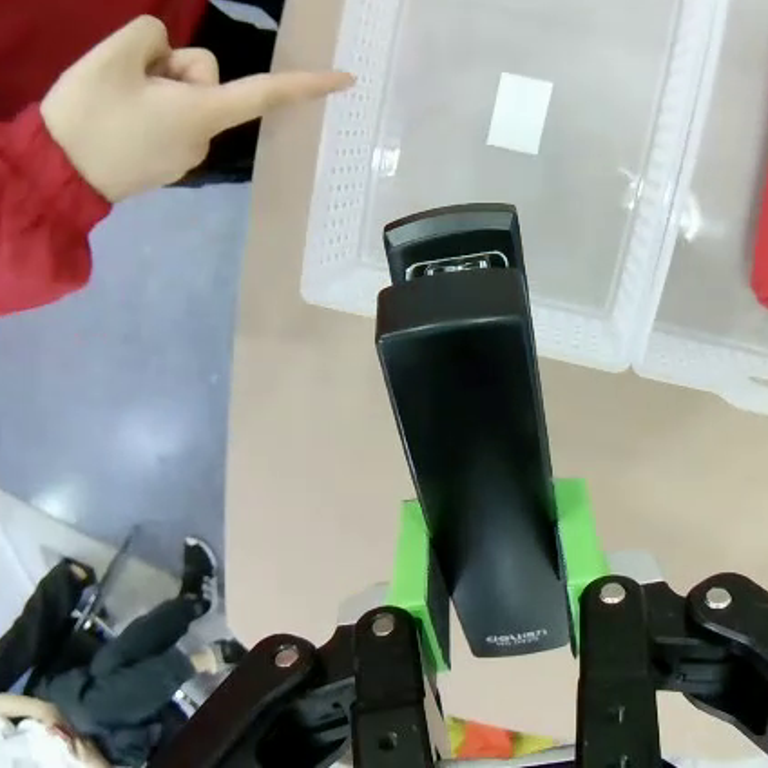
Across, is the black stapler near <471, 444> bigger than 0.01 m?
(1) Yes (2) No
Answer:
(1)
Looking at this photo, what's the depth of the black stapler near <471, 444>?
(1) 0.17 m (2) 0.12 m
Answer:
(2)
